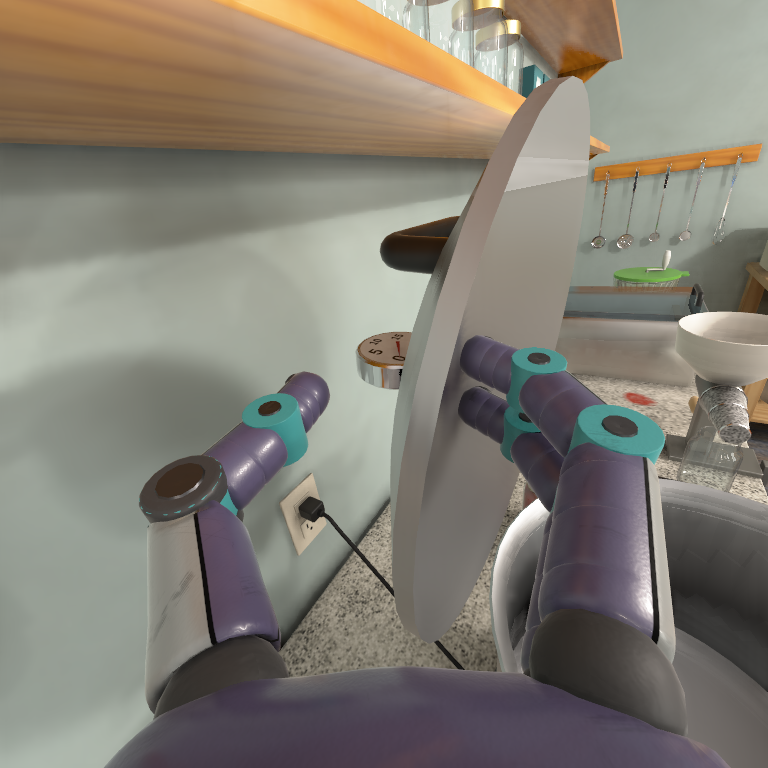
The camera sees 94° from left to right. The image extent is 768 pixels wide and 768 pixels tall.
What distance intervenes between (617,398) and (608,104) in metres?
2.11

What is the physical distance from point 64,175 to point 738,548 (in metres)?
0.68

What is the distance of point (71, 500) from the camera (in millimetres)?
304

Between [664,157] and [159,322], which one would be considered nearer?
[159,322]

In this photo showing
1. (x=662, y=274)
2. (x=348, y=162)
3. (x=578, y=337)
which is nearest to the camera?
(x=348, y=162)

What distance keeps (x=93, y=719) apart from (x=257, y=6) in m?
0.56

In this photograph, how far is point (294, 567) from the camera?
0.56 meters

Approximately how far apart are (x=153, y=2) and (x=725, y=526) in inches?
21.26

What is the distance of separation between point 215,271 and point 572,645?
1.392 feet

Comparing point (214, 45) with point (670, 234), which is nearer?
point (214, 45)

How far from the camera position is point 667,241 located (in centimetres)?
223.6

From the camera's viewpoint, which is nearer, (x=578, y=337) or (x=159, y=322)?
(x=159, y=322)

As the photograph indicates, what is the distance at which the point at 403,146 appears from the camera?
52.4 centimetres

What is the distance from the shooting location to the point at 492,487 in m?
0.23

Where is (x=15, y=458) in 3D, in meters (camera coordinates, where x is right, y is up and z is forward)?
(-0.280, -0.057, 0.271)

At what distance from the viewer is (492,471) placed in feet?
0.70

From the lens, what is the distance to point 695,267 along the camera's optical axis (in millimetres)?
2222

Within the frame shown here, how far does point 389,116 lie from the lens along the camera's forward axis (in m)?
0.32

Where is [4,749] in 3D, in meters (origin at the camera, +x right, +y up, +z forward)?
(-0.310, -0.299, 0.291)

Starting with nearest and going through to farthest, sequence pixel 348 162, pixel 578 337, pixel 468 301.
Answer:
pixel 468 301 < pixel 348 162 < pixel 578 337

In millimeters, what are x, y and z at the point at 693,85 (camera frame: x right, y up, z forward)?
(1649, 1590, 1899)

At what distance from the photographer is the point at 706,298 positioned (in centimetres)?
226.1

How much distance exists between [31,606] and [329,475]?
0.37 metres
